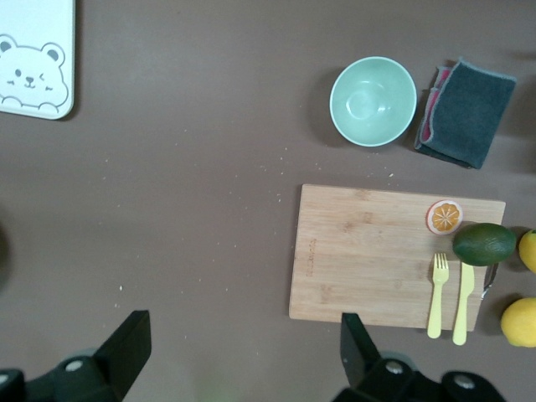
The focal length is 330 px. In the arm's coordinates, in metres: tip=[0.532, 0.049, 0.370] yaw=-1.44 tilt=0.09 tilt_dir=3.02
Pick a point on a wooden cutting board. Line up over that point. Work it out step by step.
Wooden cutting board: pixel (367, 246)
Where the gripper would land: (265, 193)
Offset right in the image ≈ 0.166 m
Offset up in the image ≈ -0.088 m
Image right, in the arm's axes = (cos(yaw), sin(yaw)) = (cos(-1.44), sin(-1.44)) = (0.130, -0.991)
Image up, in the arm's axes = (-sin(yaw), cos(yaw)) = (0.991, 0.130)
Move = offset right × image right + offset up × image up = 0.166 × (0.130, -0.991) + (-0.088) × (0.991, 0.130) = (-0.066, -0.176) m
Target = tip + move = (0.532, 0.049) + (-0.066, -0.176) = (0.466, -0.127) m
Length of the move = √((-0.066)² + (-0.176)²) = 0.188 m
Lined up before the move (within 0.02 m)? 0.188 ≥ 0.02, so no
